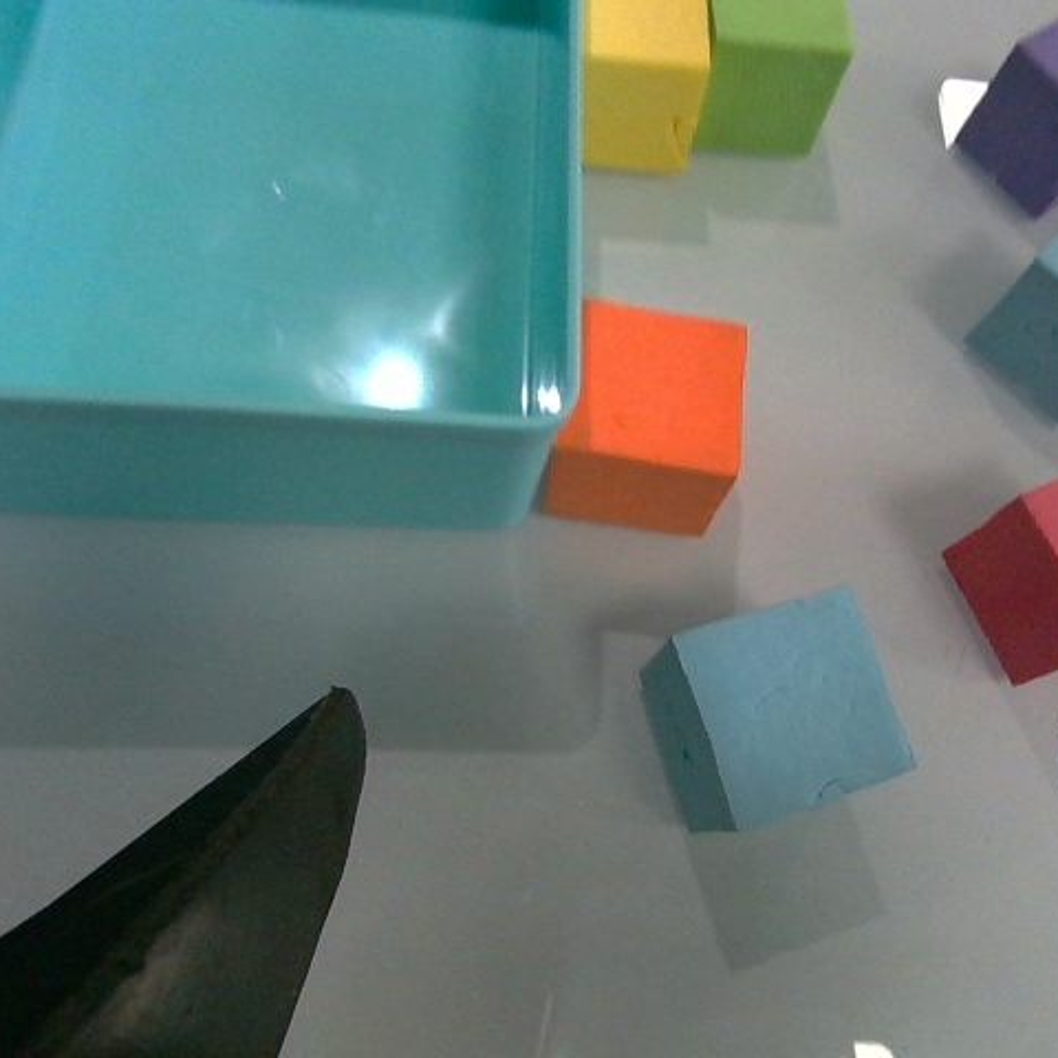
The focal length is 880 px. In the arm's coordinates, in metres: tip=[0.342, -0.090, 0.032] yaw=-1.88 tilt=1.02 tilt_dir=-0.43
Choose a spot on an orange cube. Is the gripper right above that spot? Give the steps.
Orange cube: pixel (649, 417)
Going straight down, the gripper lands at: (515, 903)
Gap right in the picture: about 0.025 m
Gap up in the picture: about 0.141 m
Picture right, in the arm's axes = (cos(yaw), sin(yaw)) = (cos(-1.88), sin(-1.88)) = (-0.304, -0.953)
Picture up, in the arm's axes = (-sin(yaw), cos(yaw)) = (0.953, -0.304)
Move = gap right * picture right + gap up * picture up = 0.025 * (-0.304, -0.953) + 0.141 * (0.953, -0.304) = (0.127, -0.067) m
Goal = tip + move = (0.342, -0.090) + (0.127, -0.067) = (0.469, -0.157) m
Distance to move = sqrt(0.127^2 + (-0.067)^2) = 0.144 m
Lined up (within 0.02 m)? 0.144 >= 0.02, so no
